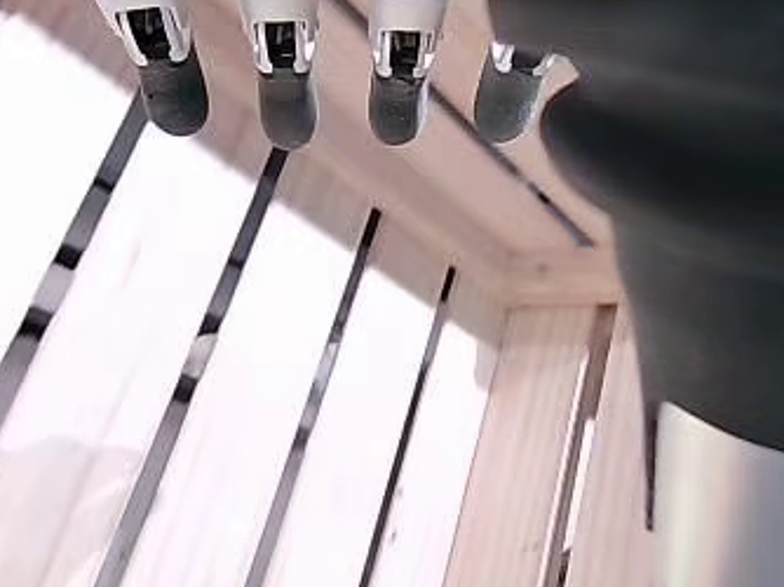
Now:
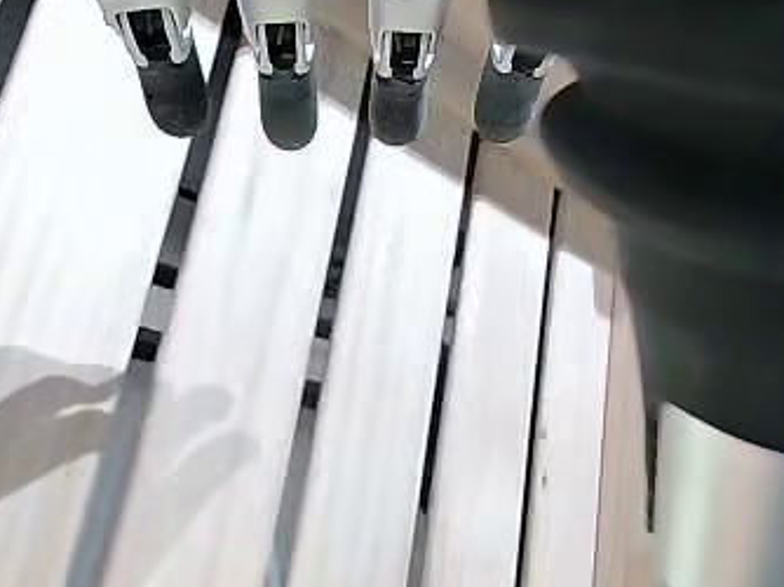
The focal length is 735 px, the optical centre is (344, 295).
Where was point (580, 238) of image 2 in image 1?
[468, 313]
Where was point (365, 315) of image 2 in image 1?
[230, 375]
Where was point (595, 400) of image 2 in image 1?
[456, 470]
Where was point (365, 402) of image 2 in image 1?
[220, 449]
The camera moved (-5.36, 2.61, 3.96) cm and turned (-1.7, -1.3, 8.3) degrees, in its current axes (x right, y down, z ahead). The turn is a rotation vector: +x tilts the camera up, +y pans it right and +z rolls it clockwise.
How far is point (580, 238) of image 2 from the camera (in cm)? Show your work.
Match in image 1: (468, 313)
Lens distortion: small
Without the rotation = (468, 313) rotated by (1.7, 1.3, -8.3) degrees = (485, 272)
Shift in x = 485 - 580 = -95 px
Pixels from centre = 485 - 344 = 141 px
Depth = (focal length * move right - pixels from centre * move ahead) / shift = (735 * (-5.36) - 141 * 3.96) / (-95) = (-3939.6 - 558.36) / (-95) = -4497.96 / (-95) = 47.3 cm
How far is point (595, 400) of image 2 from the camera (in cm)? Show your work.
Match in image 1: (456, 470)
Lens distortion: small
Without the rotation = (456, 470) rotated by (1.7, 1.3, -8.3) degrees = (495, 429)
Shift in x = 495 - 595 = -100 px
Pixels from centre = 495 - 344 = 151 px
Depth = (focal length * move right - pixels from centre * move ahead) / shift = (735 * (-5.36) - 151 * 3.96) / (-100) = (-3939.6 - 597.96) / (-100) = -4537.56 / (-100) = 45.4 cm
